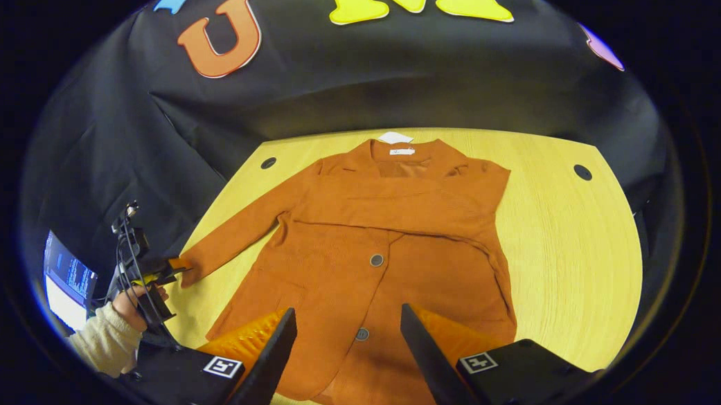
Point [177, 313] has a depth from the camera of 0.339m.
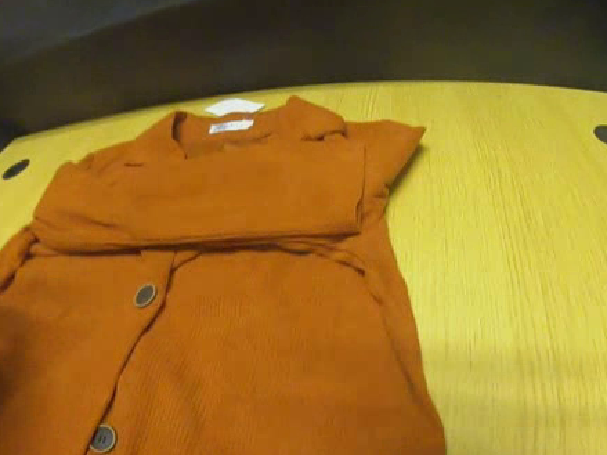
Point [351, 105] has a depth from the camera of 0.552m.
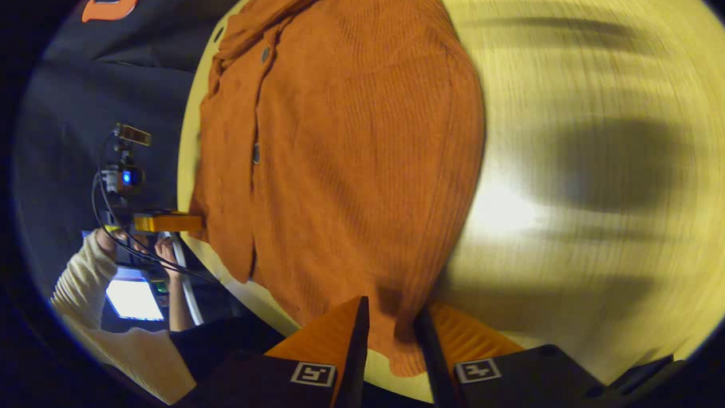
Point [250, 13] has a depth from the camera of 0.277m.
